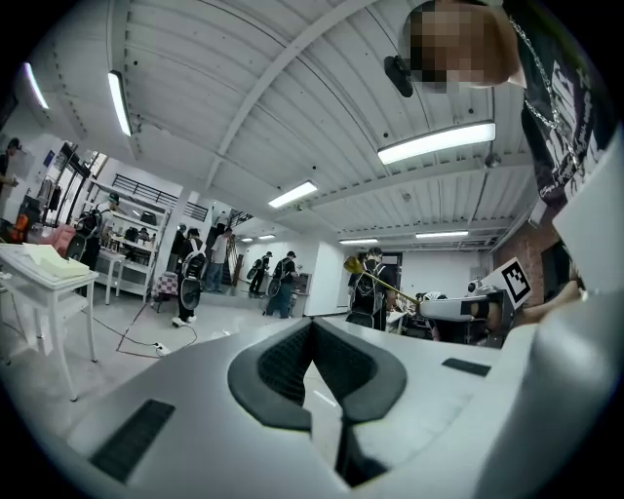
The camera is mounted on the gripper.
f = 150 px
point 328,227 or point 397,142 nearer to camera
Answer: point 397,142
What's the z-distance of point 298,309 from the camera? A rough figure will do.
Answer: around 4.2 m
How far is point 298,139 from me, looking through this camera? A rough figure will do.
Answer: around 1.7 m
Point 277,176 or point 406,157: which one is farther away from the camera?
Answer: point 277,176
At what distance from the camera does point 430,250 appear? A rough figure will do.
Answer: around 4.3 m
